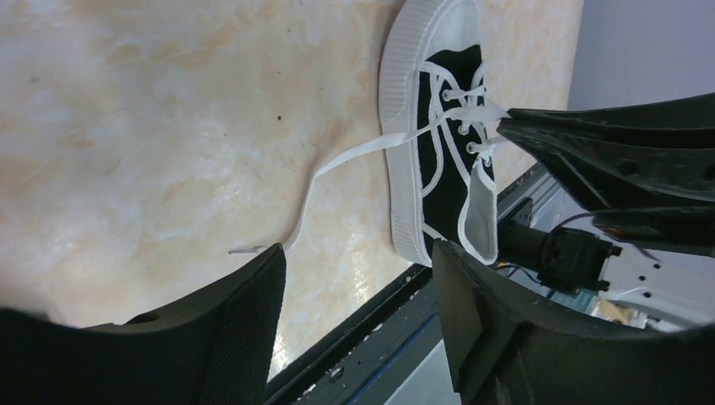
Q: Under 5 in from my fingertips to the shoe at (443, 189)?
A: nope
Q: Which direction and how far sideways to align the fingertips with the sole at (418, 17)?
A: 4.0 cm to the right
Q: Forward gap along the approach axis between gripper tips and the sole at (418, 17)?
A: roughly 19.1 cm
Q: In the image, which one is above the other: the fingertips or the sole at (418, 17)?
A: the sole at (418, 17)
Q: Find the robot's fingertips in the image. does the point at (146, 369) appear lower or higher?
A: lower
